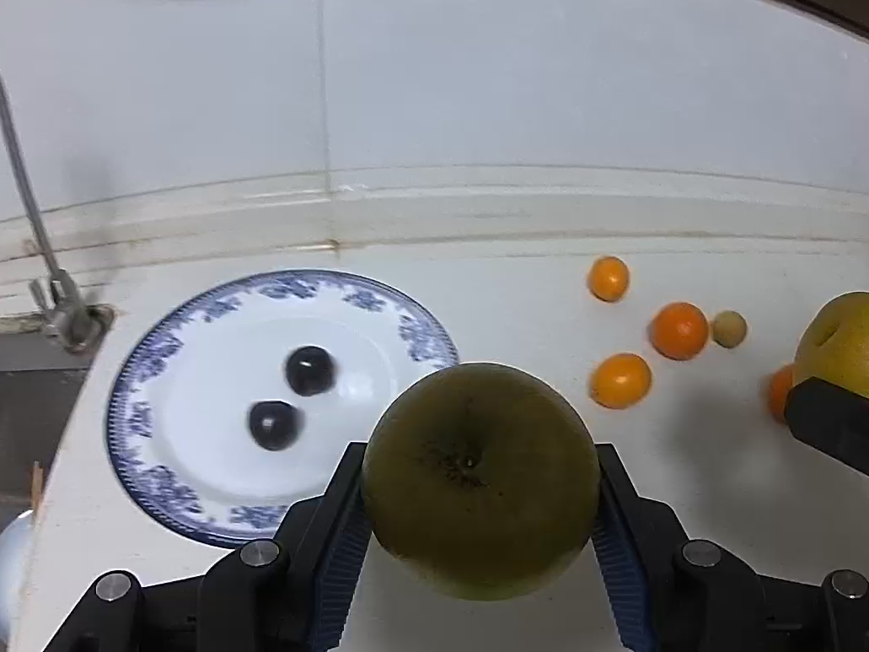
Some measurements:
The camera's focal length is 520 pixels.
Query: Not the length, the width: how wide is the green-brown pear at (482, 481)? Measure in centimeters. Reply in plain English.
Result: The green-brown pear at (482, 481) has a width of 4.6 centimeters.
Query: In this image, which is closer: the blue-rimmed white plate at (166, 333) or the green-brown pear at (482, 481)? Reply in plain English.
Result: From the camera's viewpoint, the closer of the blue-rimmed white plate at (166, 333) and the green-brown pear at (482, 481) is the green-brown pear.
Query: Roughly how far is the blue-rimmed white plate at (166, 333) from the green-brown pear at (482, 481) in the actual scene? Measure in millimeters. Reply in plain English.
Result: The distance of the blue-rimmed white plate at (166, 333) from the green-brown pear at (482, 481) is about 310 millimeters.
